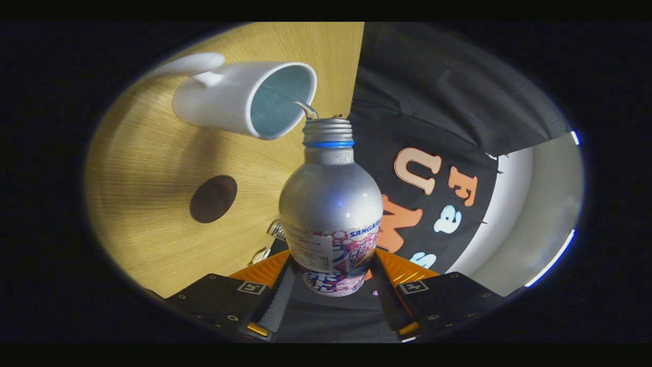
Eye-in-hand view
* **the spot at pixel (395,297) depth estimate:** 6.6 centimetres
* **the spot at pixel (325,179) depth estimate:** 9.1 centimetres
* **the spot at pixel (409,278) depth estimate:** 8.2 centimetres
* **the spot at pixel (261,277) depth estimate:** 8.9 centimetres
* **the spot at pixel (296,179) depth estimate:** 9.8 centimetres
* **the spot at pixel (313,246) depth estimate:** 9.6 centimetres
